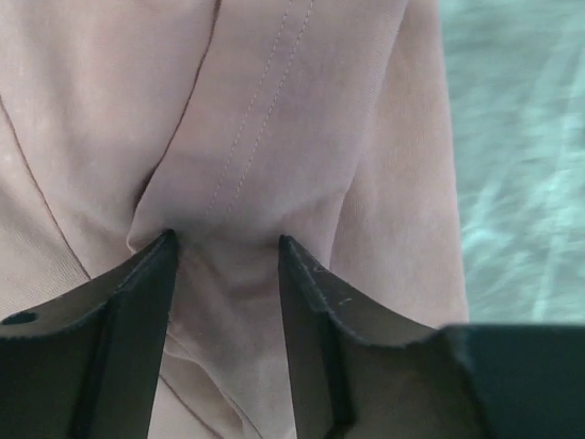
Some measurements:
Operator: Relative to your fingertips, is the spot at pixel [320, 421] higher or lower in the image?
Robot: Lower
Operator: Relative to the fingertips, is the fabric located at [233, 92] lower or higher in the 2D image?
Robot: Higher
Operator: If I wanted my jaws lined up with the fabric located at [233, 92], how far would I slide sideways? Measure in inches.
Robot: 0.1in to the right
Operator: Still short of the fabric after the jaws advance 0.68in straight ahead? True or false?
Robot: True
